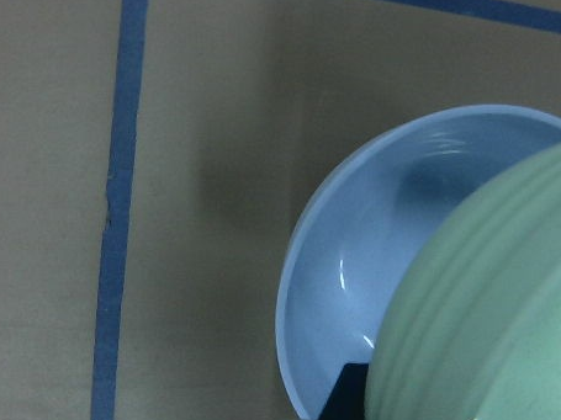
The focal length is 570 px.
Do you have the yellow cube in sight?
nope
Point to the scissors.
no scissors visible
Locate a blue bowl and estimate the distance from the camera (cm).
(x=361, y=264), 25.7 centimetres
